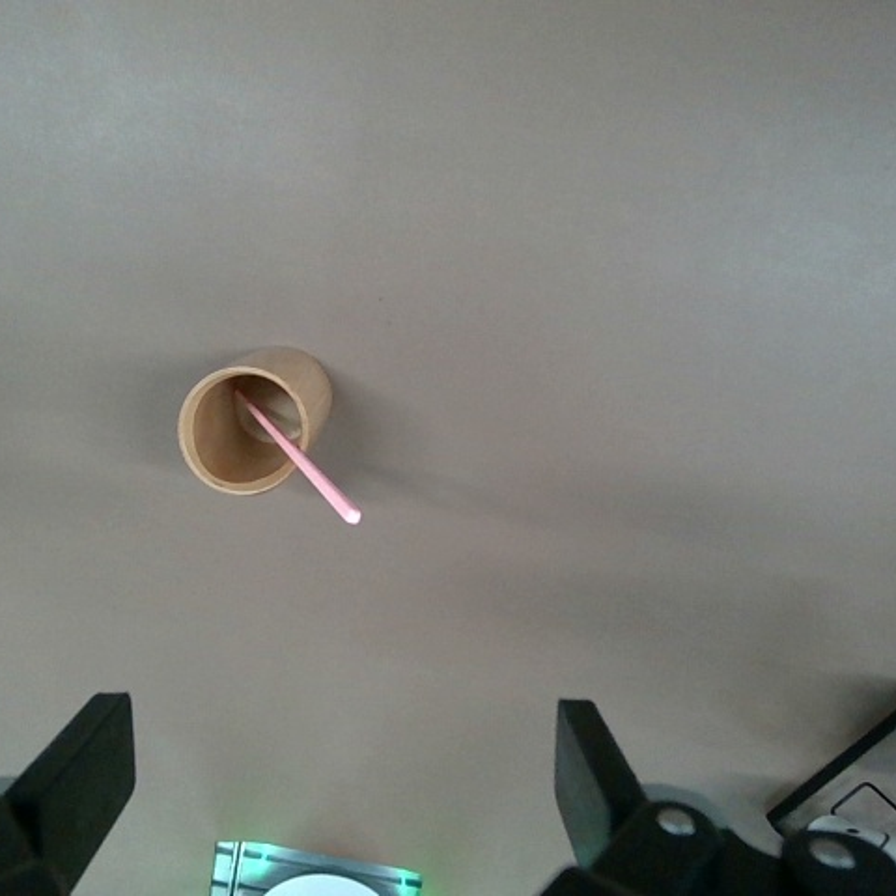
Would the tan cup at pixel [247, 448] get closer to the centre if the camera's view shifted left?
a. yes b. no
Answer: a
Sweeping sideways from the photo's centre, which direction gets you to the chopstick at pixel [305, 462] before you hit the edge, left or right?
a. right b. left
Answer: b
Should the operator aim the camera further left or right to frame the tan cup at pixel [247, 448] in the middle?
a. right b. left
Answer: b
